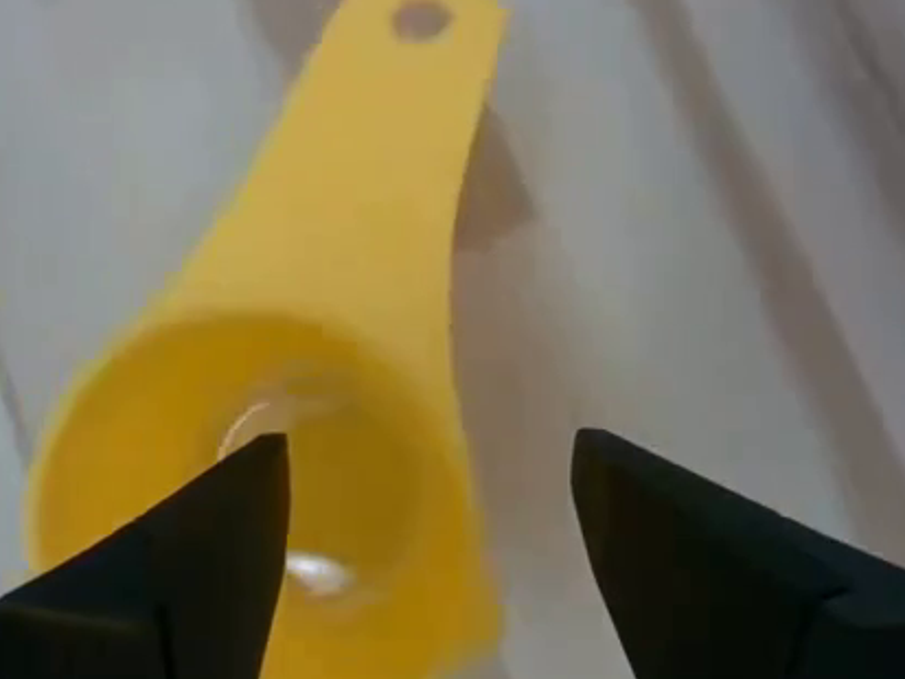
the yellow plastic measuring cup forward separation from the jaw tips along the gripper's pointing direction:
0.023m
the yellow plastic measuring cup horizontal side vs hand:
left
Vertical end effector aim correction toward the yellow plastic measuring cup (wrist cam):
up
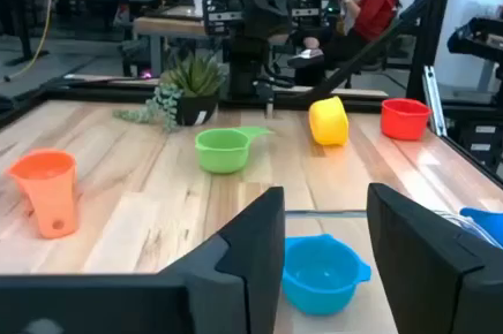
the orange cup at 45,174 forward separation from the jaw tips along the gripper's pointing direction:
0.282m
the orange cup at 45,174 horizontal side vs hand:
left
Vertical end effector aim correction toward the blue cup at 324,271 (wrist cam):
down
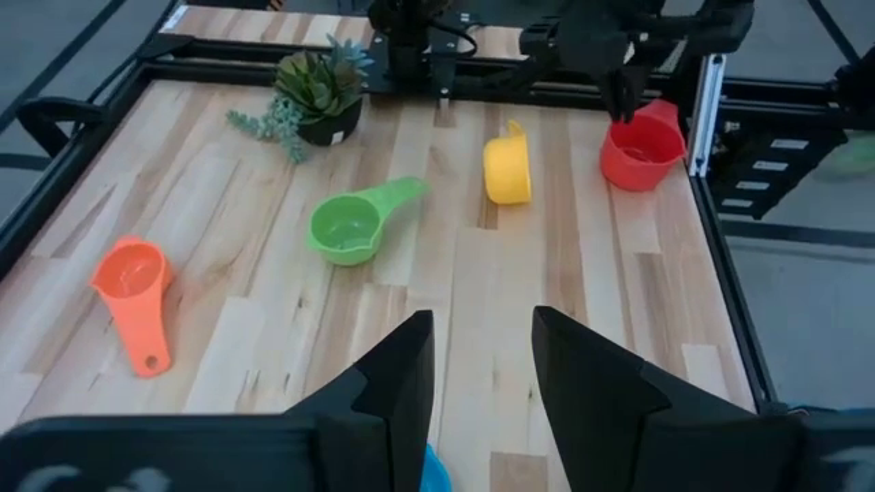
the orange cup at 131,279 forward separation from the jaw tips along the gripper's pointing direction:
0.290m
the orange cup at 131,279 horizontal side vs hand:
left
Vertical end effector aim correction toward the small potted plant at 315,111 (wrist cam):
up
